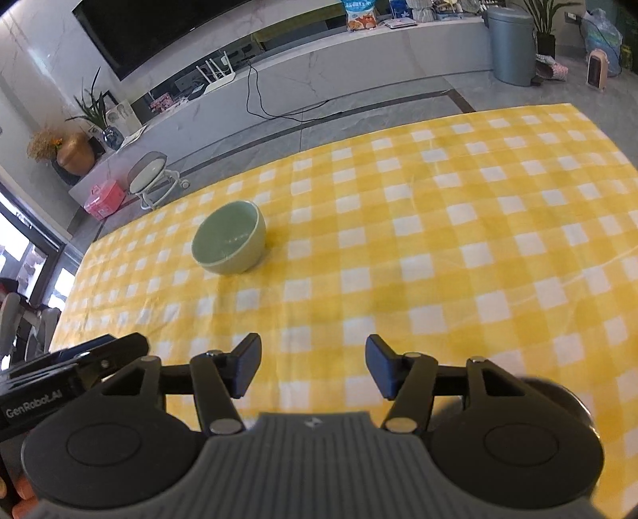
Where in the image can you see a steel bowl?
(558, 393)

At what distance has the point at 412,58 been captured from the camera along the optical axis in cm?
112.6

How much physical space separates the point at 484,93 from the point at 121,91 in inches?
81.29

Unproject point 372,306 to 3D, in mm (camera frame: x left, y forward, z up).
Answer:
(-52, 267, -34)

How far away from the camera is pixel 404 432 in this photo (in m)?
0.054

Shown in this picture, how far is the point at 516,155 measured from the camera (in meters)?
0.297

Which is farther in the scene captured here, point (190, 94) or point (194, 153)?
point (194, 153)

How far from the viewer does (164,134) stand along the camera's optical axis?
1442 mm

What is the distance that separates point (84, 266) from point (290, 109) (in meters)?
1.239

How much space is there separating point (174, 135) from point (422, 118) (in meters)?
1.318

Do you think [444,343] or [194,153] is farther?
[194,153]

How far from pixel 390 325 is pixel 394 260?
69 millimetres

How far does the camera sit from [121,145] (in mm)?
1505

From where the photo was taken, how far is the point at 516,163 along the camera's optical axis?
29.1cm

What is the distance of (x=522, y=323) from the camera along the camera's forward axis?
0.673 feet

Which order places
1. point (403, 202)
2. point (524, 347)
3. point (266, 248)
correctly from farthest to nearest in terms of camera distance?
1. point (266, 248)
2. point (403, 202)
3. point (524, 347)

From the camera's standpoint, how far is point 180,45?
1.198 m

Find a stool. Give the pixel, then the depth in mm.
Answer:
(154, 176), 1236 mm

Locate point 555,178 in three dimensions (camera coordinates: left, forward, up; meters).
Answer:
(-0.289, 0.259, 0.109)
